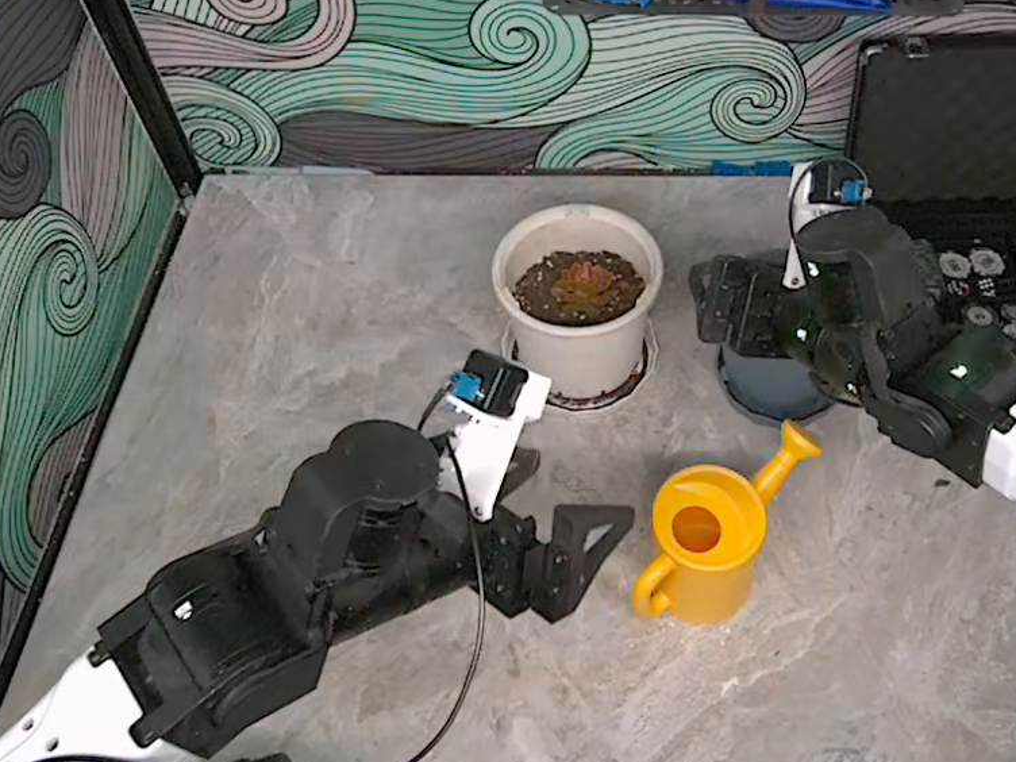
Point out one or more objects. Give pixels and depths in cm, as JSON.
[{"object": "red-green succulent in white pot", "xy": [568, 287], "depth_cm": 97.9}]
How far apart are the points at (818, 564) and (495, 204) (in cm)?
56.9
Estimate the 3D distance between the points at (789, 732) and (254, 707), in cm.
51.0
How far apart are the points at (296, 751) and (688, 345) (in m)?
0.529
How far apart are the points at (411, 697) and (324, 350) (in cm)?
38.3
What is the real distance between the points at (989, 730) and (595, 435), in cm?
43.2
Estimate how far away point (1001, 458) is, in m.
0.531
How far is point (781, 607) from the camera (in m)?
0.890
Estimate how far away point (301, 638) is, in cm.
48.9
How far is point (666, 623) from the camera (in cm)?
87.4
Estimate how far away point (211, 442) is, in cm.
99.1
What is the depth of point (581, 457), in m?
0.977
